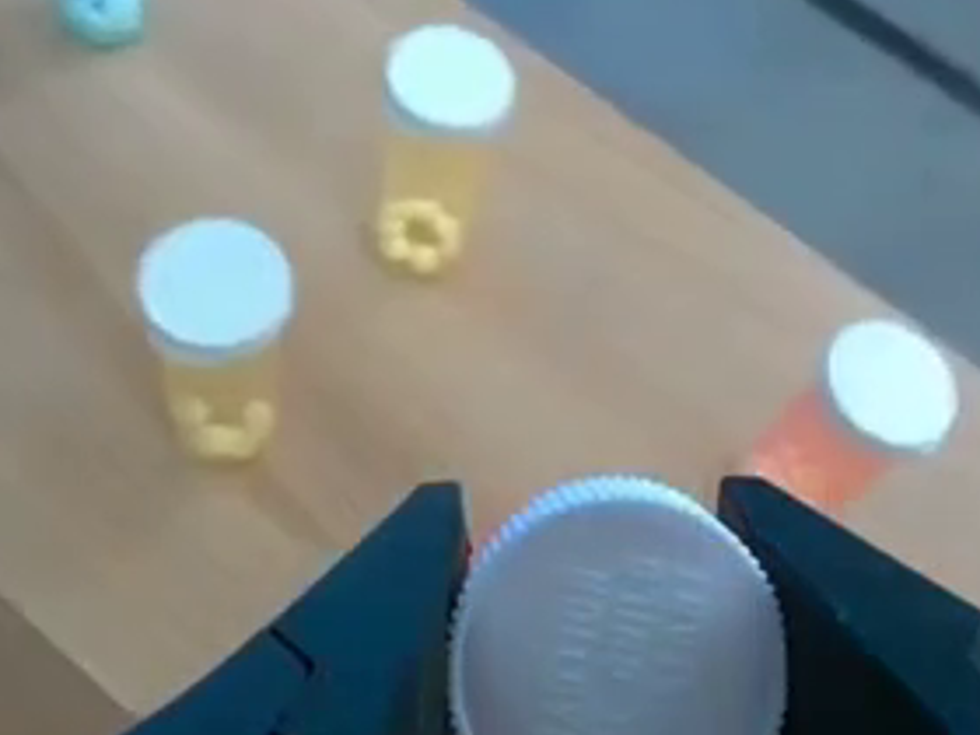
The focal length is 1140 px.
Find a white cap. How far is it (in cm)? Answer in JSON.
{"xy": [211, 264], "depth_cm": 20.1}
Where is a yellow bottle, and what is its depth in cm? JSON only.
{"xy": [453, 85], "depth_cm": 23.0}
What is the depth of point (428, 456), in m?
0.258
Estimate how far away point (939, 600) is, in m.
0.079
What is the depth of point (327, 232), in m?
0.281
